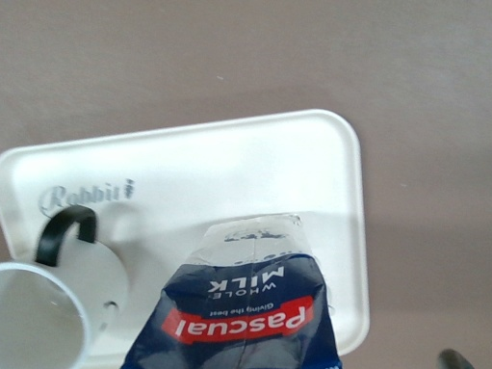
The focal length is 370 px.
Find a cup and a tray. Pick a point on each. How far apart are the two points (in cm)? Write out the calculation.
Cup: at (35, 315), depth ≈ 31.4 cm
Tray: at (157, 187), depth ≈ 31.6 cm
Offset in the image plane ≈ 15.1 cm
Depth offset = 31.6 - 31.4 = 0.2 cm
Straight-line distance = √(offset in the image plane² + depth offset²) = √(15.1² + 0.2²) = 15.1 cm
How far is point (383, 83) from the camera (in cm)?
29.4
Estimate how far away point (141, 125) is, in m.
0.305
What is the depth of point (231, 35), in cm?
28.6
